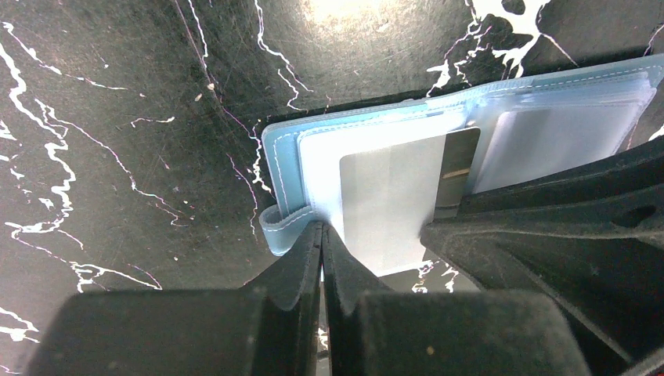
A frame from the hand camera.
The depth of the spot at (245, 276) minus the depth of the spot at (494, 87) comes out to 2.1 inches.
Between the spot at (521, 88) and the spot at (245, 276), the distance is 5.9 inches.
In camera coordinates, the spot at (521, 88) has a depth of 4.8 inches.
Looking through the camera, the spot at (646, 92) is about 5.1 inches away.
In camera coordinates, the spot at (211, 205) has a depth of 5.4 inches.
